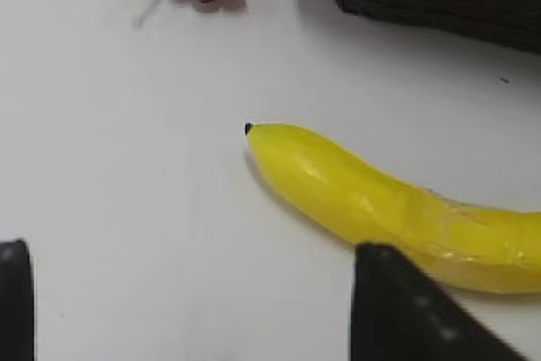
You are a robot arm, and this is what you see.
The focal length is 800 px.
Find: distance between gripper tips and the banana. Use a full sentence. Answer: Measured at the fingertips, my distance to the banana is 25.9 centimetres.
